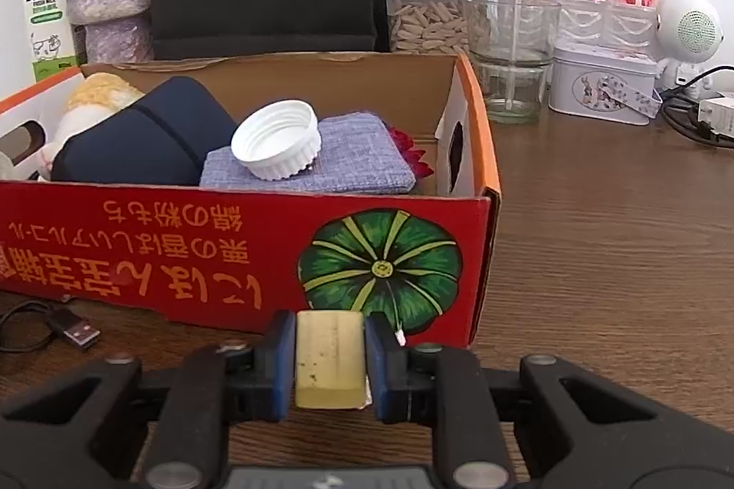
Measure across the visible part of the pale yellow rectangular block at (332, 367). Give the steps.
Real size ≈ 2.3 cm
Edges: (332, 310), (332, 409)
Size in pixels = 409 − 310 = 99 px
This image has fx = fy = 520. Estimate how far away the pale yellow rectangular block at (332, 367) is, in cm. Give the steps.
Distance = focal length × real size ÷ size in pixels = 520 × 2.3 ÷ 99 = 12.1 cm
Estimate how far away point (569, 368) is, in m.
0.08
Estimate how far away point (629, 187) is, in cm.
32.4
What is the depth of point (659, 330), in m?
0.20
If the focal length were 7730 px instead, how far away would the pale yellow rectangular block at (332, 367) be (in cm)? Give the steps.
Distance = focal length × real size ÷ size in pixels = 7730 × 2.3 ÷ 99 = 179.6 cm
